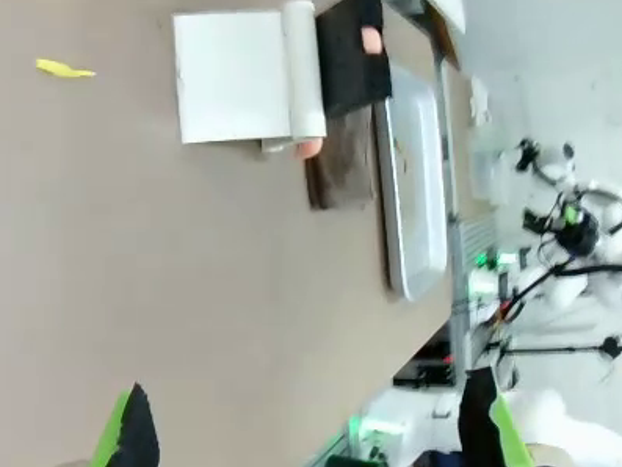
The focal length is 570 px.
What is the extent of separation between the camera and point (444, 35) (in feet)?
11.239

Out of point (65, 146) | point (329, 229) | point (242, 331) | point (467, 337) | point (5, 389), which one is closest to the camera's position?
point (5, 389)

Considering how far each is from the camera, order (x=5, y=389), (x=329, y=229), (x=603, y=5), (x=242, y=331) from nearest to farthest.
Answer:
(x=5, y=389) < (x=242, y=331) < (x=329, y=229) < (x=603, y=5)

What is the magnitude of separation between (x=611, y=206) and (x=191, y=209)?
962mm

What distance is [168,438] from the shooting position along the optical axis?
395mm

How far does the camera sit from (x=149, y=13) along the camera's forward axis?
0.394 m

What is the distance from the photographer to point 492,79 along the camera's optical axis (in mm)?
3611

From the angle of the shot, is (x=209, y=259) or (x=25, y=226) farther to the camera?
(x=209, y=259)

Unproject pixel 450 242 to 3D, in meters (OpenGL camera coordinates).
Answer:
(0.522, -0.034, -2.090)

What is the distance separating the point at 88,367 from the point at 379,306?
524 mm

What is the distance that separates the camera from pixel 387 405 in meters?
1.067

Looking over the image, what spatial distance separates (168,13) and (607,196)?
1.002 meters

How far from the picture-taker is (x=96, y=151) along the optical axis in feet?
1.134

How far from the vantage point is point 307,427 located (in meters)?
0.593

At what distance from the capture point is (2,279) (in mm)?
279

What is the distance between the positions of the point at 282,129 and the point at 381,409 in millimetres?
775

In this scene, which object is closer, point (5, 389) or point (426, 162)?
point (5, 389)

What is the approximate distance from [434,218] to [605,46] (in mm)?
2979

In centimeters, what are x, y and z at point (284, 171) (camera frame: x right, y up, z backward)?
(-2.6, 6.2, -56.7)

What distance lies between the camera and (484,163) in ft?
7.716

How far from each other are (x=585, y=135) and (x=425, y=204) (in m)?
2.855

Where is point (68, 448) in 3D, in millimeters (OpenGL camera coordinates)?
(-146, -134, -310)

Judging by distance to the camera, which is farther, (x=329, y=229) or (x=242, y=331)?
(x=329, y=229)
